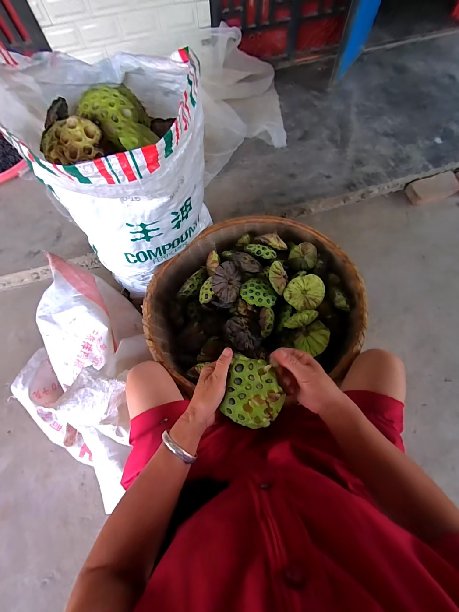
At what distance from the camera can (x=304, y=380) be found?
384 mm

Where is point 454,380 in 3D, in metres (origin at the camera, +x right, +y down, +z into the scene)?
(0.815, 0.269, 0.916)

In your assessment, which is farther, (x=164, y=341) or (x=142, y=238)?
(x=164, y=341)

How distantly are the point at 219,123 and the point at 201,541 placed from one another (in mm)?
1613

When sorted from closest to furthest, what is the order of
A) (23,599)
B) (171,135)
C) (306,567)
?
(306,567) < (171,135) < (23,599)

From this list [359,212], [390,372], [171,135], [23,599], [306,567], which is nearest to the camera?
[306,567]

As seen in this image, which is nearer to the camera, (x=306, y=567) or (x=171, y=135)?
(x=306, y=567)

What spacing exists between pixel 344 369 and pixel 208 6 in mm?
1873

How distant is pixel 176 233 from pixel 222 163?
88.1 cm

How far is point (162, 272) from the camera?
757 mm

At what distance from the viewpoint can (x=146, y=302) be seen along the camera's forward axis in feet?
2.33

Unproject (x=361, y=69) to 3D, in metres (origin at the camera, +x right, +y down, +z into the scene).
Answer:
(0.886, -1.580, 1.690)

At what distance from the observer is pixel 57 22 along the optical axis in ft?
4.02

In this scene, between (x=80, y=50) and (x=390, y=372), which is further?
(x=80, y=50)

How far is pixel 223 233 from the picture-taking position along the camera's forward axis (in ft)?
2.87

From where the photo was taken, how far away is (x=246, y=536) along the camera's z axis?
0.24 metres

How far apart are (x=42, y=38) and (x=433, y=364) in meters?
2.32

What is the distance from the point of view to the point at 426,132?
51.70 inches

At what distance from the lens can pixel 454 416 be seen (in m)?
0.87

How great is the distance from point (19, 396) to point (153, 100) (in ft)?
3.39

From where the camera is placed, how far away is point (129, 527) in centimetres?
30.4

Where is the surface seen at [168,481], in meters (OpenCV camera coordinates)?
(-0.083, 0.237, 0.342)

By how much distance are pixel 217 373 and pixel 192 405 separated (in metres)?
0.06
